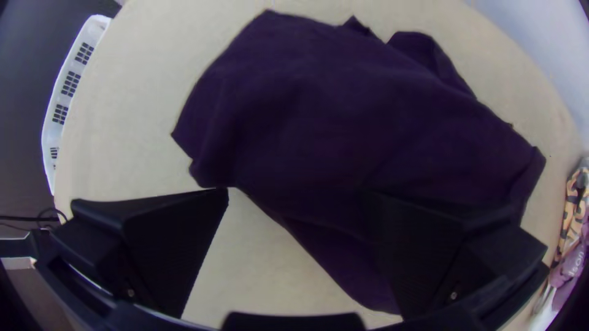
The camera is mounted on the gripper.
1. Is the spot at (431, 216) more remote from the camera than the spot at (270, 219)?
no
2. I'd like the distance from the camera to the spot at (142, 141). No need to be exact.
about 20 centimetres
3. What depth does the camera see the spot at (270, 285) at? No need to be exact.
about 15 centimetres
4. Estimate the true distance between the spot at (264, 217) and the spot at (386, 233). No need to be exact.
about 11 centimetres
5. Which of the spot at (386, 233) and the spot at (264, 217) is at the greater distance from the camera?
the spot at (264, 217)
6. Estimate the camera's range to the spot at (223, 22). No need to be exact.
about 21 centimetres
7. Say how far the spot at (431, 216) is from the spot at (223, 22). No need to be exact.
about 26 centimetres
